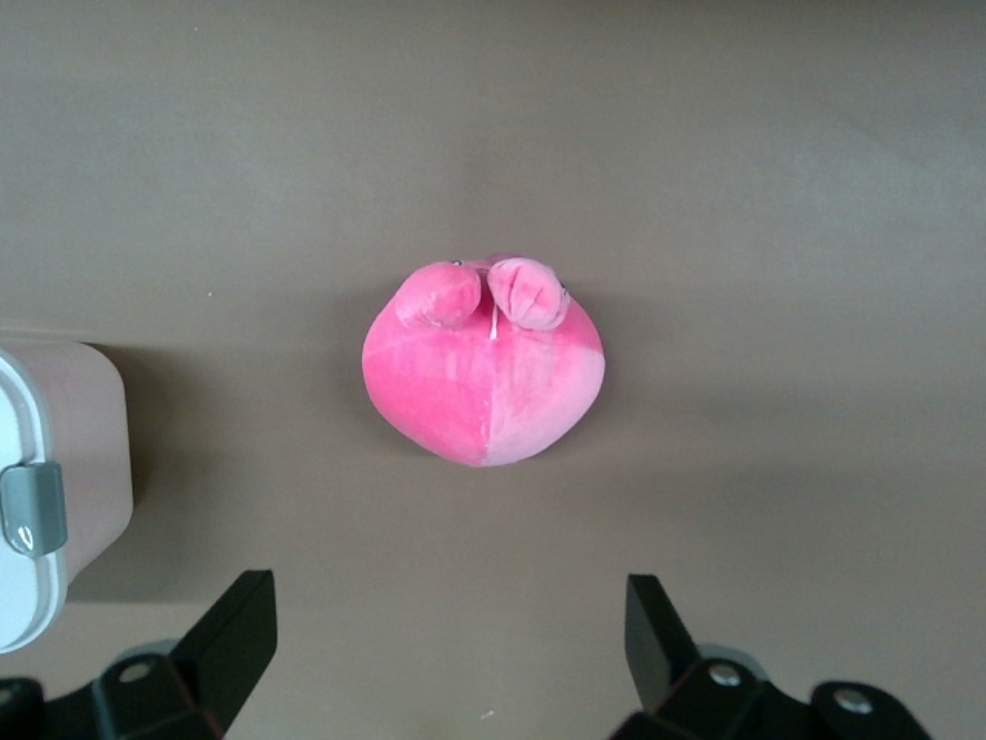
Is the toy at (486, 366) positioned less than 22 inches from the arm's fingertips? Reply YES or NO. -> YES.
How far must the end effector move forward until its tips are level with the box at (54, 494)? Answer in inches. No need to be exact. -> 10 inches.
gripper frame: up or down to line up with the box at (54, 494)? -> Down.
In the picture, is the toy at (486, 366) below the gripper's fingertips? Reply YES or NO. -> NO.
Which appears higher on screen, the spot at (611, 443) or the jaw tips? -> The spot at (611, 443).
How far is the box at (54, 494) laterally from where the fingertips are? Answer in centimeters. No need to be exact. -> Left by 30 centimeters.
